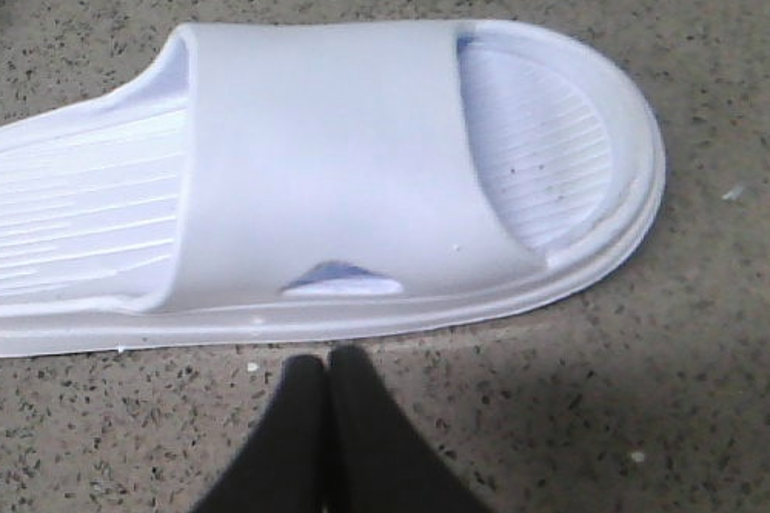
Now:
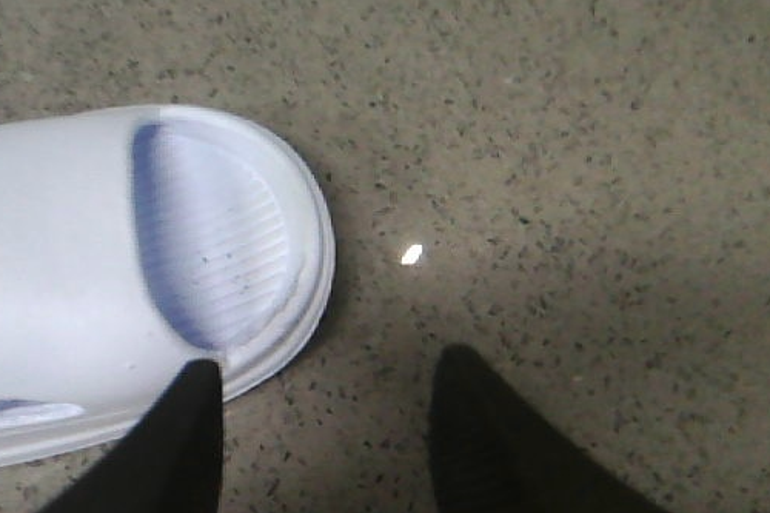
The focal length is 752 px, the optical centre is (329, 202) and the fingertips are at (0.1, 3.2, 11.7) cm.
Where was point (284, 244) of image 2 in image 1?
[606, 157]
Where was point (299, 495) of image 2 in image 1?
[603, 413]
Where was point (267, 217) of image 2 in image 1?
[586, 131]
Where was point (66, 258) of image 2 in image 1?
[403, 141]
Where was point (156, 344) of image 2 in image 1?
[484, 230]
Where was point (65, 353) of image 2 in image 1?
[398, 227]
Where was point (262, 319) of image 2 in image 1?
[584, 226]
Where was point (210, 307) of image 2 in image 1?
[520, 215]
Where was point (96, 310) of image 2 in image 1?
[431, 191]
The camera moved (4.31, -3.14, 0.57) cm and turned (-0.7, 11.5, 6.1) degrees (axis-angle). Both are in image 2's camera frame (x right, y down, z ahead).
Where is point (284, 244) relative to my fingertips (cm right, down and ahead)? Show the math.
Match in image 1: (606, 157)
Lens distortion: small
With the camera's turn undone = (606, 157) rotated by (0.7, -11.5, -6.1) degrees = (438, 130)
Parallax in x = 438 - 284 = 154 px
Pixels from centre = 438 - 329 = 109 px
Depth = (focal length · move right - pixels from centre · move ahead) / parallax = (752 · 4.31 - 109 · 0.57) / 154 = (3241.12 - 62.13) / 154 = 3178.99 / 154 = 20.6 cm
Right of the camera = (x - centre x) · depth / focal length = (284 - 329) · 20.6 / 752 = -1.2 cm
Down from the camera = (y - centre y) · depth / focal length = (244 - 202) · 20.6 / 752 = 1.2 cm
Offset = (right, down, depth) - fingertips = (-1.2, 1.2, 20.6) - (0.1, 3.2, 11.7) = (-1.3, -2.0, 8.9) cm
Between the fingers? no
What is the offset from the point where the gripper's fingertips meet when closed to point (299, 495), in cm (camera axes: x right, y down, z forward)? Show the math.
Match in image 1: (603, 413)
Lens distortion: small
With the camera's turn undone = (603, 413) rotated by (0.7, -11.5, -6.1) degrees = (460, 372)
Parallax in x = 460 - 299 = 161 px
Pixels from centre = 460 - 329 = 131 px
Depth = (focal length · move right - pixels from centre · move ahead) / parallax = (752 · 4.31 - 131 · 0.57) / 161 = (3241.12 - 74.67) / 161 = 3166.45 / 161 = 19.7 cm
Right of the camera = (x - centre x) · depth / focal length = (299 - 329) · 19.7 / 752 = -0.8 cm
Down from the camera = (y - centre y) · depth / focal length = (495 - 202) · 19.7 / 752 = 7.7 cm
Offset = (right, down, depth) - fingertips = (-0.8, 7.7, 19.7) - (0.1, 3.2, 11.7) = (-0.9, 4.5, 8.0) cm
Between the fingers? no
